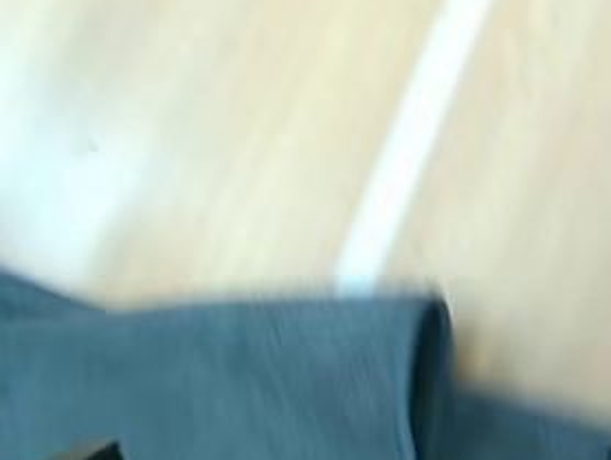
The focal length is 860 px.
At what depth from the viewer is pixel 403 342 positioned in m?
0.230

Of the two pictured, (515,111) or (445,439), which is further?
(515,111)

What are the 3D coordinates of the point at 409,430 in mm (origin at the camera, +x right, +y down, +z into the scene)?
(27, 52, 219)

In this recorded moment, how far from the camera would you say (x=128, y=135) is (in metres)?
0.325

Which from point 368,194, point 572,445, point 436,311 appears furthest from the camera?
point 368,194

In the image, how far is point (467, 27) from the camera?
0.865ft

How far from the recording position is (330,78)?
0.936 feet

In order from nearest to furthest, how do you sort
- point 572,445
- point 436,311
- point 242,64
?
point 572,445, point 436,311, point 242,64

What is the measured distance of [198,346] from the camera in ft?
0.880

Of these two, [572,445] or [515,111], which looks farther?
[515,111]

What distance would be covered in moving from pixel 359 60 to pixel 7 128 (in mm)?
156

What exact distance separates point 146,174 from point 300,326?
0.095m

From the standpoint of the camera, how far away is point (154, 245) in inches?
11.79

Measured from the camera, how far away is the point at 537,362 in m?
0.216

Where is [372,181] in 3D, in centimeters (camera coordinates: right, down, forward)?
(2.1, -1.5, 26.3)

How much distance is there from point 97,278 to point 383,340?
11.7 centimetres

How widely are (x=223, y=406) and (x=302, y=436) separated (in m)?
0.029

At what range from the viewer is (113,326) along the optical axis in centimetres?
28.9

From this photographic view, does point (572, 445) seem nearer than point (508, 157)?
Yes

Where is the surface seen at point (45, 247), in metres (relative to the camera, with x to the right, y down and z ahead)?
(-0.091, 0.007, 0.327)

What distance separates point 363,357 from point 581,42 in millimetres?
111

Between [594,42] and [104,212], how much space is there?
0.179 meters

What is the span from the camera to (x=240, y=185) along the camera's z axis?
0.289 meters
